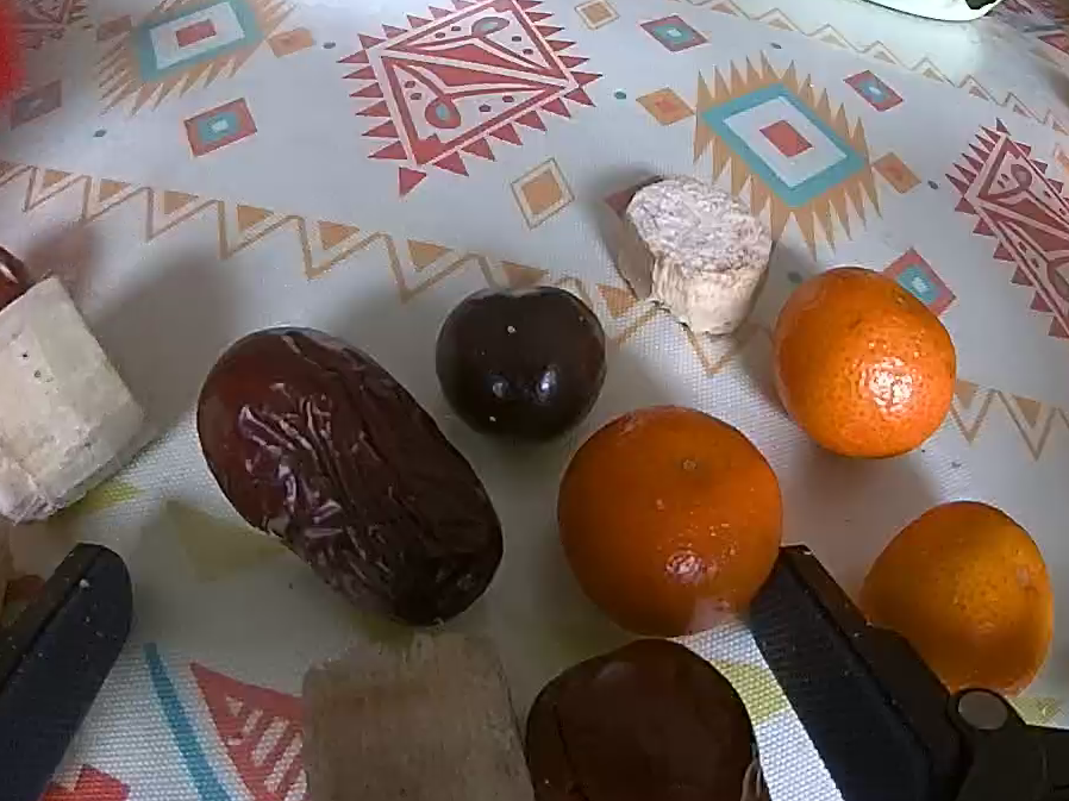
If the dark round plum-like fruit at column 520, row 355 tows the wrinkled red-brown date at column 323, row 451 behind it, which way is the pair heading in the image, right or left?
right

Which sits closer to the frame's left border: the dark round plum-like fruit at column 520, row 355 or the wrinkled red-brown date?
the wrinkled red-brown date

